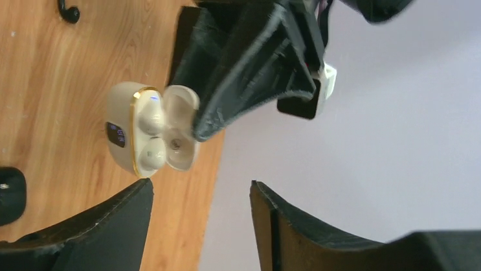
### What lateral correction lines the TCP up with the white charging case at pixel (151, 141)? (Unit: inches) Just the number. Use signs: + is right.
-1.1

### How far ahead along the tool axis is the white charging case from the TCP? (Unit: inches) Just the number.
0.9

